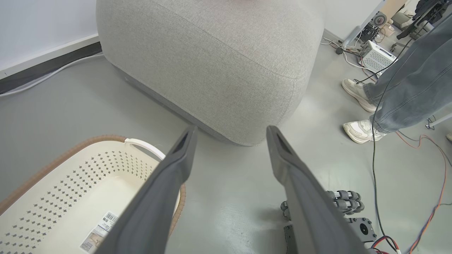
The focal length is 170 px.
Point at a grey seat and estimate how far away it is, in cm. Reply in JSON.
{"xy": [217, 55], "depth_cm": 31.4}
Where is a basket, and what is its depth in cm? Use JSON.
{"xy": [79, 193], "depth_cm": 31.8}
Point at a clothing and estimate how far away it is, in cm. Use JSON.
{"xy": [411, 79], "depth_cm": 59.5}
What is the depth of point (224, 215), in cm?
40.8
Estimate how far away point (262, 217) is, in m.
0.432
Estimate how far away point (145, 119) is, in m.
0.483
